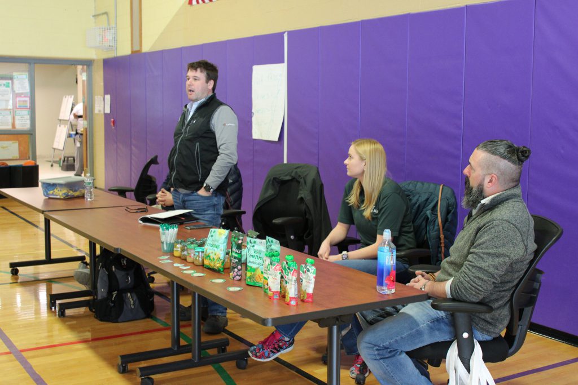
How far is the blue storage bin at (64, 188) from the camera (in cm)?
500.4
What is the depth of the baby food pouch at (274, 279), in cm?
247.5
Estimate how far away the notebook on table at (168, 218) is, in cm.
399.4
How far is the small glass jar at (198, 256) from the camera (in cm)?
300.4
